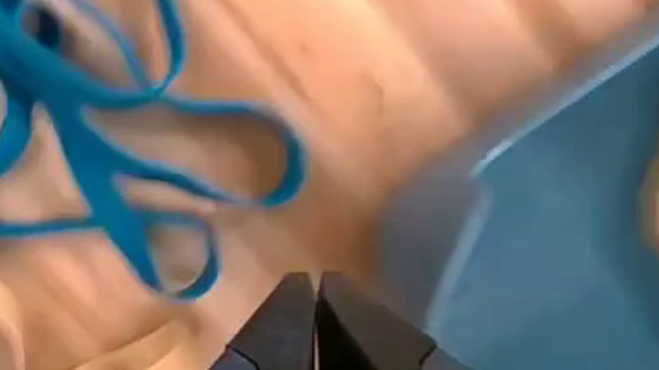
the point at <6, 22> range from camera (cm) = 18.1
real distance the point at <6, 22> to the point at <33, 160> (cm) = 6.1
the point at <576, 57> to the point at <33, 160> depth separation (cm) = 4.0
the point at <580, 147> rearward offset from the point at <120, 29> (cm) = 3.9
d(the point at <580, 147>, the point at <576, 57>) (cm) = 3.8
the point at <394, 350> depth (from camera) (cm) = 7.4
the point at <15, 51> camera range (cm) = 18.5
